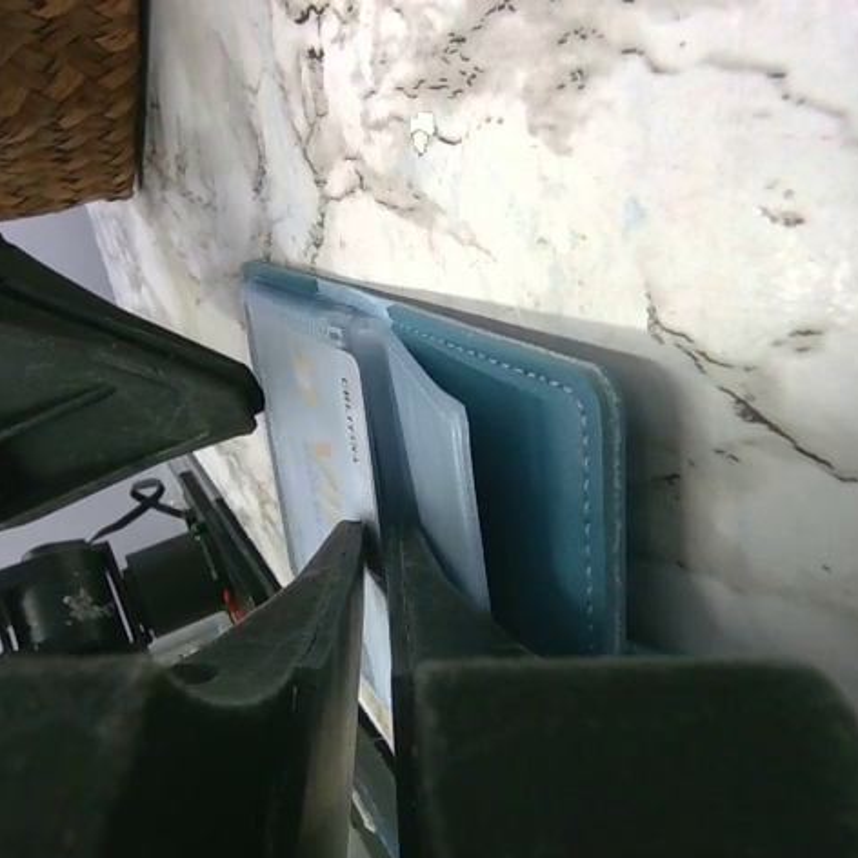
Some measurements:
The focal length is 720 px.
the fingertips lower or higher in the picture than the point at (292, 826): higher
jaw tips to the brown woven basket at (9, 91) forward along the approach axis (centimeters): 15
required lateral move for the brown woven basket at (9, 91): left
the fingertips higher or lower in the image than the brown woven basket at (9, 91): lower
